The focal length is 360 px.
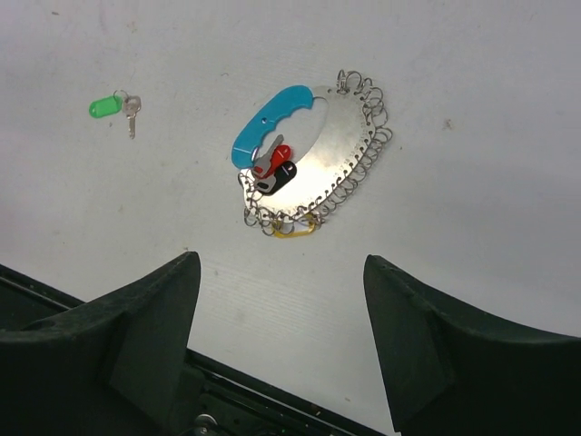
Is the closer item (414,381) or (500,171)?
(414,381)

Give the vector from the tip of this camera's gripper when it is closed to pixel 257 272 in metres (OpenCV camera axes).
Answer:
(-0.031, 0.043, 0.245)

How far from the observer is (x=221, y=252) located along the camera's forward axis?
0.406 meters

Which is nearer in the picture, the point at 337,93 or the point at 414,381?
the point at 414,381

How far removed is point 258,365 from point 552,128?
38.0 centimetres

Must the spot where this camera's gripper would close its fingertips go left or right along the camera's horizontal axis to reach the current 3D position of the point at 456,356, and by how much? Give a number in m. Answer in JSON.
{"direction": "right", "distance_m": 0.036}

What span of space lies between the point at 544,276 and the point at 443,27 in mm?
265

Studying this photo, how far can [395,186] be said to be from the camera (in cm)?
36.6

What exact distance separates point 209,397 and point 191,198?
0.223 metres

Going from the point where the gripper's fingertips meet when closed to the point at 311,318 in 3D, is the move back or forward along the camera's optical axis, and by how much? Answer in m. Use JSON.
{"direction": "forward", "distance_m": 0.229}

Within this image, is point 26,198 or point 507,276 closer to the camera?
point 507,276

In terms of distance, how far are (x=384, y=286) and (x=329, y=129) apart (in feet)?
0.953

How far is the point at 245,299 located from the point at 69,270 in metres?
0.240

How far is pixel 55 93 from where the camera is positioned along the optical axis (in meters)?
0.471

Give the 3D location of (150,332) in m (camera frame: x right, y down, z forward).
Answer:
(-0.037, 0.031, 0.094)

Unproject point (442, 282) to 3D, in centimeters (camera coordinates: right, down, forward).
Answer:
(15.2, 6.4, 35.0)

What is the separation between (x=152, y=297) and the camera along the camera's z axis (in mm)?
95

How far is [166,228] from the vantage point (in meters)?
0.423

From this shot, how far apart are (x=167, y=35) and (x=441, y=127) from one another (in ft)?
1.119

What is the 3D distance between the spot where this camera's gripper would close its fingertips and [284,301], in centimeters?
24.7

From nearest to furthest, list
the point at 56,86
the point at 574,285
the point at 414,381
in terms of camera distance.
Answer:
1. the point at 414,381
2. the point at 574,285
3. the point at 56,86

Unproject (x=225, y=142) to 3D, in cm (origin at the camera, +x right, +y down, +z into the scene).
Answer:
(-7.2, -8.6, 41.2)

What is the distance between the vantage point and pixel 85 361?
6.4cm

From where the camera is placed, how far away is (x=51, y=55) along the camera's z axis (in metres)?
0.477

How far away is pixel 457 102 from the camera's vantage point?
35.7 centimetres

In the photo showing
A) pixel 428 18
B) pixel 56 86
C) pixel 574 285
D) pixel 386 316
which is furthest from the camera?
pixel 56 86

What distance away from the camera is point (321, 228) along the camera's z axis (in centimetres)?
38.1
